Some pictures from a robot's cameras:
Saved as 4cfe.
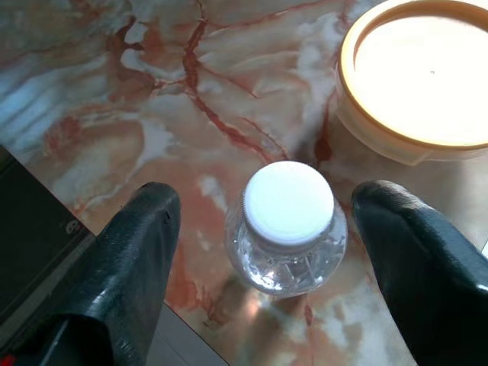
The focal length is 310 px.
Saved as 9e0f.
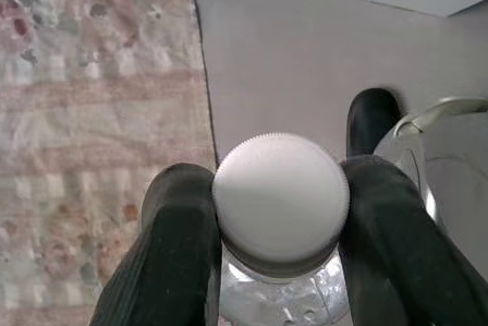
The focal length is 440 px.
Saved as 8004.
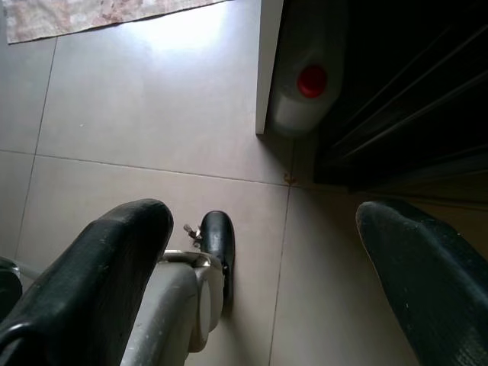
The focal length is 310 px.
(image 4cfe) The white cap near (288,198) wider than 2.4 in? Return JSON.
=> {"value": false}
